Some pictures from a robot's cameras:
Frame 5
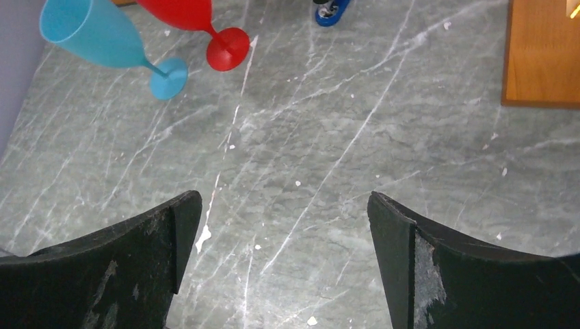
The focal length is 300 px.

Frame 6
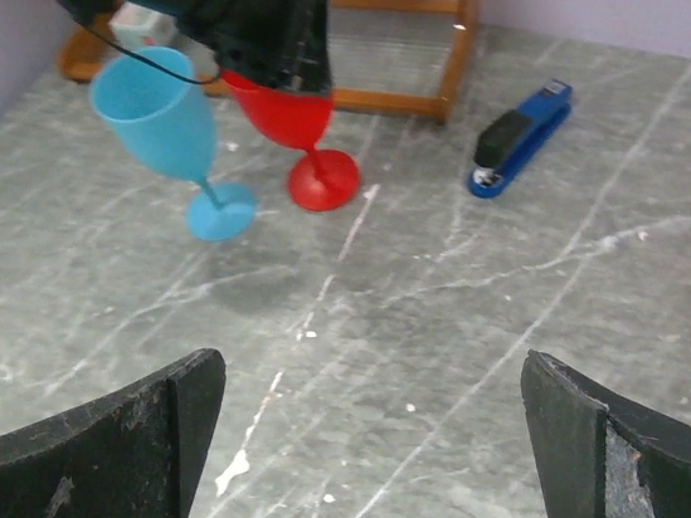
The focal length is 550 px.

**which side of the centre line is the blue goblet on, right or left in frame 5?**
left

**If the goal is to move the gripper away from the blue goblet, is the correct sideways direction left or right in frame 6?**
right

